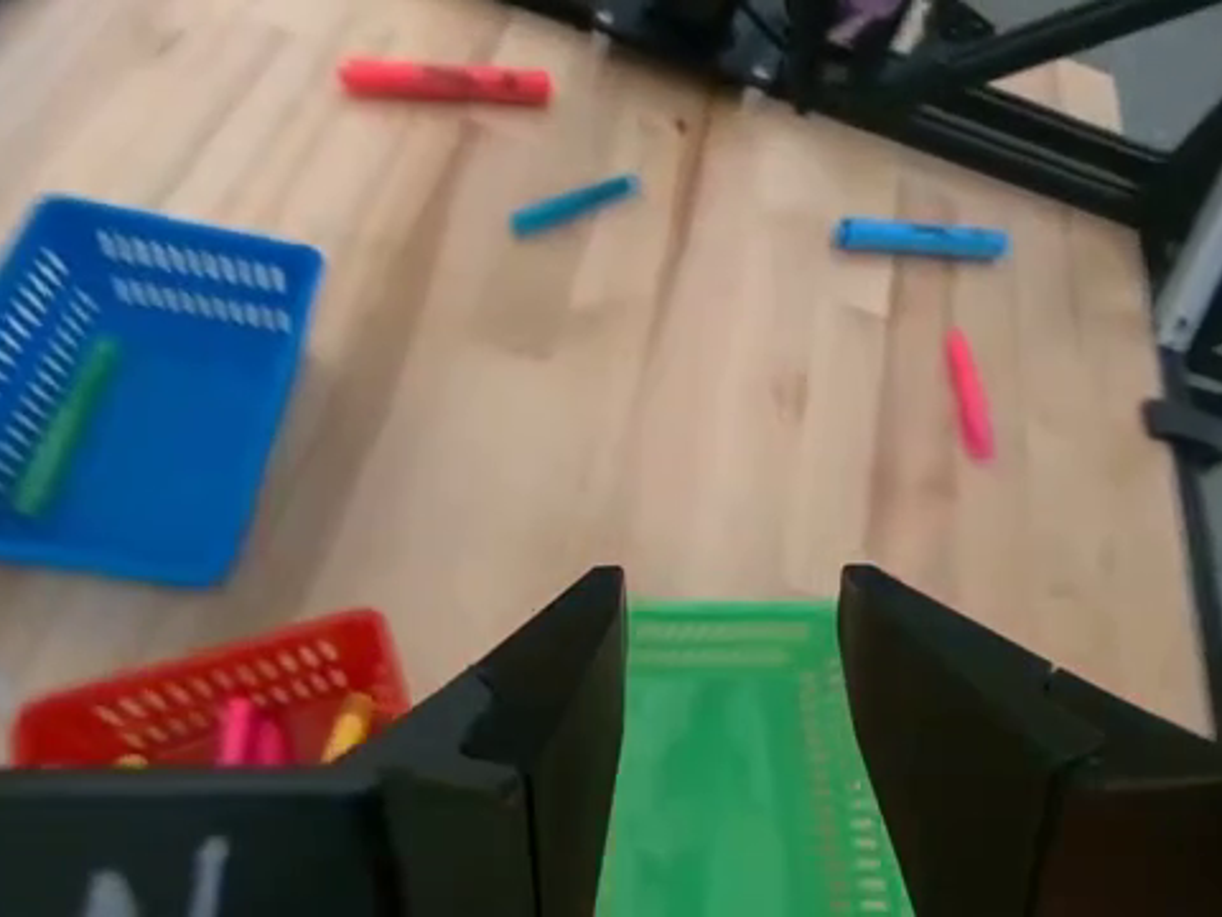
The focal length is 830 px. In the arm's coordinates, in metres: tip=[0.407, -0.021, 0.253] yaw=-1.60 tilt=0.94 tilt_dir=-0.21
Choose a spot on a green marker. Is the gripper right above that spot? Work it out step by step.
Green marker: pixel (64, 426)
Where the gripper would land: (532, 861)
Error right in the image ≈ -0.211 m
Error up in the image ≈ 0.154 m
Image right, in the arm's axes = (cos(yaw), sin(yaw)) = (cos(-1.60), sin(-1.60)) = (-0.029, -1.000)
Image up, in the arm's axes = (-sin(yaw), cos(yaw)) = (1.000, -0.029)
Move = error right * image right + error up * image up = -0.211 * (-0.029, -1.000) + 0.154 * (1.000, -0.029) = (0.160, 0.207) m
Goal = tip + move = (0.407, -0.021) + (0.160, 0.207) = (0.567, 0.186) m
Distance to move = sqrt(0.160^2 + 0.207^2) = 0.262 m
Lined up (within 0.02 m)? 0.262 >= 0.02, so no
